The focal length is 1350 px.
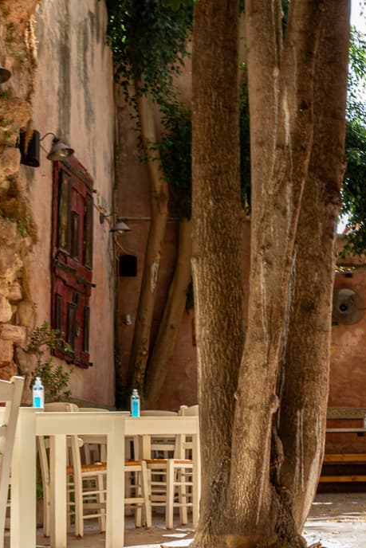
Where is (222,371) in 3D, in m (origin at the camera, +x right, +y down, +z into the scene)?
(0.22, 0.54, 7.62)

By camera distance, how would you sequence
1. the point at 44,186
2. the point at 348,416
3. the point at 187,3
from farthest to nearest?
the point at 348,416
the point at 44,186
the point at 187,3

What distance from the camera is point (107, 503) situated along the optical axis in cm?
752

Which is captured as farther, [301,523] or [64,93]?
[64,93]

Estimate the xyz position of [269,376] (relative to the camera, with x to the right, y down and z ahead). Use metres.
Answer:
(0.46, 0.54, 7.18)

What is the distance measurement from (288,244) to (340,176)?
2.12ft

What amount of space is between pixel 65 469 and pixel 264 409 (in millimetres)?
1178

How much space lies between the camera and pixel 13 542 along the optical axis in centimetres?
564

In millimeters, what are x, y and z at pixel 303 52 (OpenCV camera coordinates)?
(653, -1203, 7275)

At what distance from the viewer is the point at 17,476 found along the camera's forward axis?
5.61 meters

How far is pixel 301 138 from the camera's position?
727 cm

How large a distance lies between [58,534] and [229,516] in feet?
3.96

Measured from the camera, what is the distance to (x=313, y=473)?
302 inches

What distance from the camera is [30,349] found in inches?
445

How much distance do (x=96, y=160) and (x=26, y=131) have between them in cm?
495

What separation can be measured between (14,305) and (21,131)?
4.77 ft

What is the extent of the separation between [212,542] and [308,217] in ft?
6.09

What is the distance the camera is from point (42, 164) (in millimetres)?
12489

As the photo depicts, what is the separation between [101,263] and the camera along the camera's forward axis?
16679mm

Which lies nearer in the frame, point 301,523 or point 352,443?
point 301,523

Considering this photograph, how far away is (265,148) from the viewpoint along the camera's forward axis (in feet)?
24.1

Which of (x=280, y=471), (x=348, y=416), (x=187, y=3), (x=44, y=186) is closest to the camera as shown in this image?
(x=187, y=3)

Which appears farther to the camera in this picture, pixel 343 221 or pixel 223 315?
pixel 343 221
